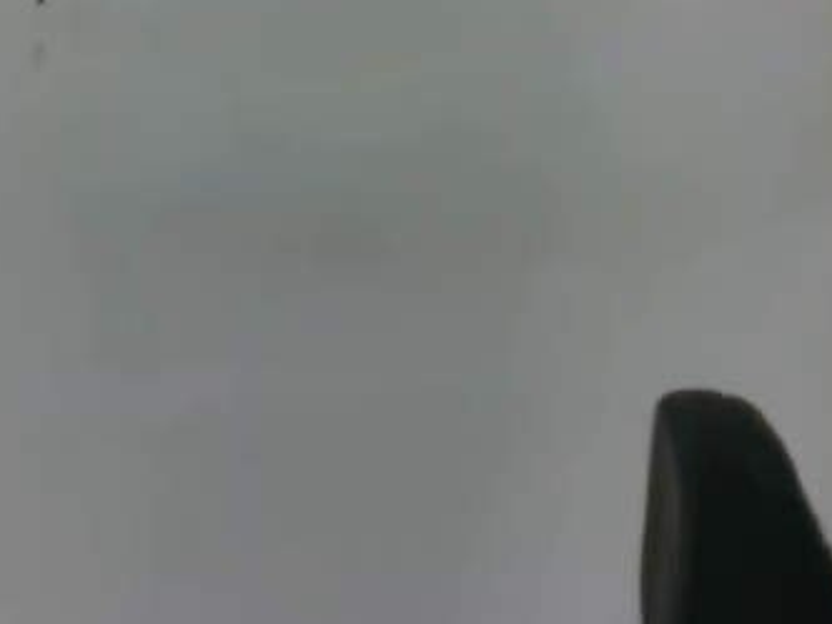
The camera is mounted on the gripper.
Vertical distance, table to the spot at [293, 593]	0 millimeters
